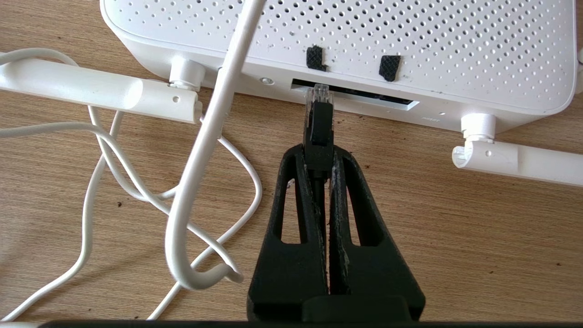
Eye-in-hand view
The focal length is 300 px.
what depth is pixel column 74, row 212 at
14.6 centimetres
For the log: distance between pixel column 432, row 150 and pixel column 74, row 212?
19.2 centimetres
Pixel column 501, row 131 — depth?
16.6 centimetres
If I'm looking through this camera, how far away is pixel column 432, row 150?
16.5 centimetres
